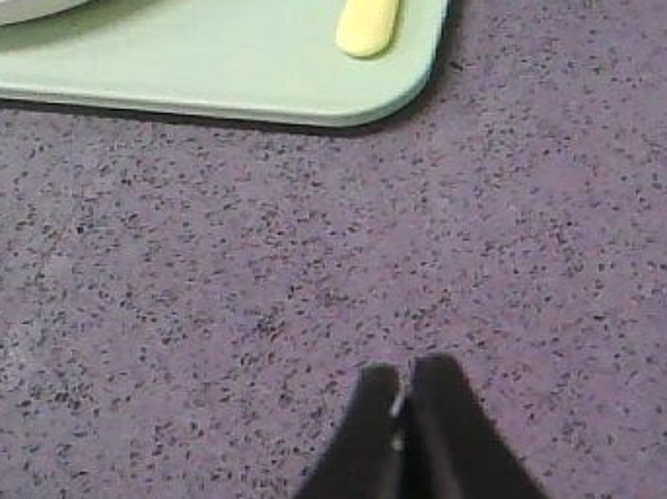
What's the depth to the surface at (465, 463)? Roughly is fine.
~3 inches.
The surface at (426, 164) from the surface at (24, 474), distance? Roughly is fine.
~6 inches.
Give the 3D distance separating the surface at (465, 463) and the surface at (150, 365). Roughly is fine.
~9 inches.
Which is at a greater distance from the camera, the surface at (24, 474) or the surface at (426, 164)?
The surface at (426, 164).
